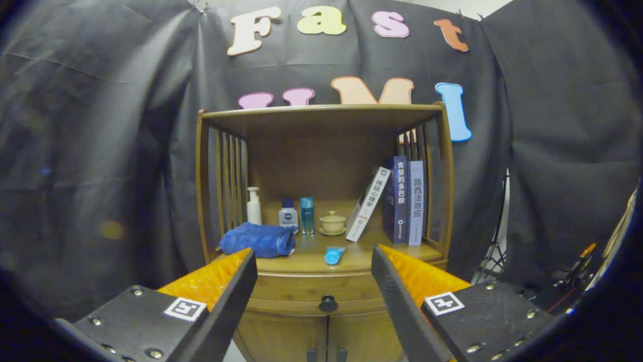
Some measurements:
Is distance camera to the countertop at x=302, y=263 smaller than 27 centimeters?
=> no
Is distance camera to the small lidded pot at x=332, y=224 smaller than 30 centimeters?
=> no
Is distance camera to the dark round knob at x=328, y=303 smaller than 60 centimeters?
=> yes
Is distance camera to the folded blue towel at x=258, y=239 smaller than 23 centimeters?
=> no
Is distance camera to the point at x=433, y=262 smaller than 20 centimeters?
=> no
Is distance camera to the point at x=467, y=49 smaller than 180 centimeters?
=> yes
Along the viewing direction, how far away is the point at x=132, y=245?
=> Its depth is about 53.7 centimeters.
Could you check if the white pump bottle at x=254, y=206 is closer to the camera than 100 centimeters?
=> yes
